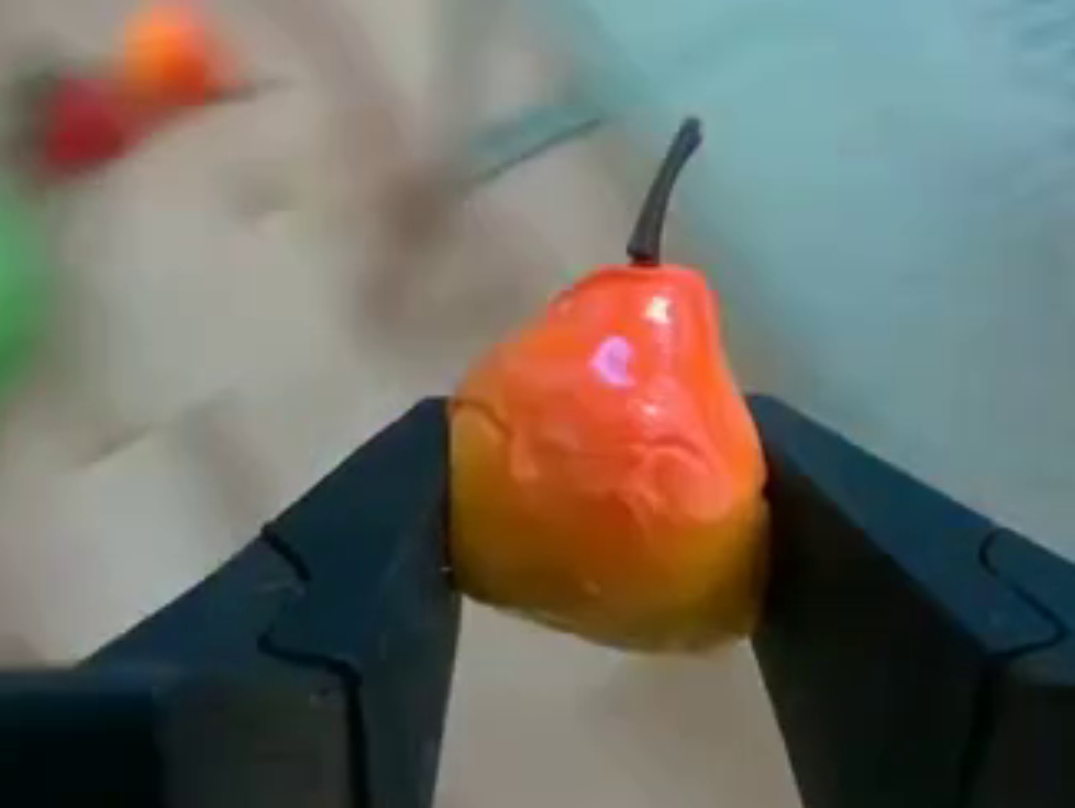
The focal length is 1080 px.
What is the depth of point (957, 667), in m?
0.061
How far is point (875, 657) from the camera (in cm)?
7.2
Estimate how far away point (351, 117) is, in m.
0.353
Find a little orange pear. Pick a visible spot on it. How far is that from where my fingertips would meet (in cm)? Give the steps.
Where the fingertips would meet: at (621, 455), depth ≈ 10.9 cm
Little orange pear: at (605, 453), depth ≈ 8.8 cm
Ahead = object depth - fingertip depth = 8.8 - 10.9 = -2.1 cm
Right of the fingertips ≈ -0.3 cm
Down from the fingertips ≈ -0.4 cm
Total distance = √(ahead² + right² + down²) = √((-2.1)² + (-0.3)² + (-0.4)²) = 2.2 cm
